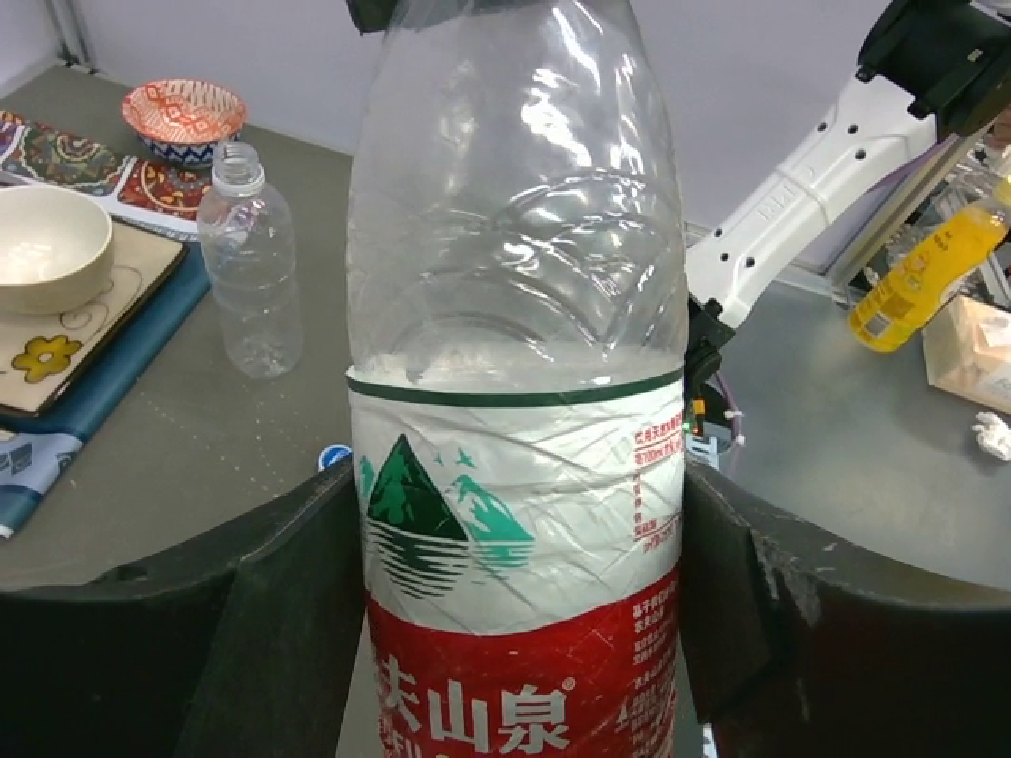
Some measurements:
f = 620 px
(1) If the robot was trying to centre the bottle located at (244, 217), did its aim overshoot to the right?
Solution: yes
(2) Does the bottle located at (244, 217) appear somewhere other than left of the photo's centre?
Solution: no
